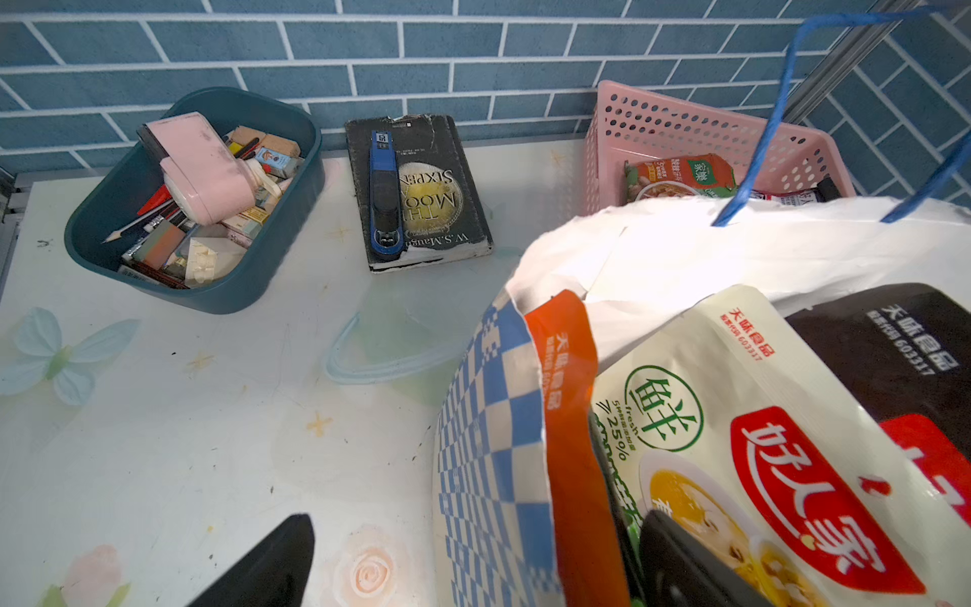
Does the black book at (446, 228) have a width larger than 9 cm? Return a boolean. True
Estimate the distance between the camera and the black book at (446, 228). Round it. ~41 cm
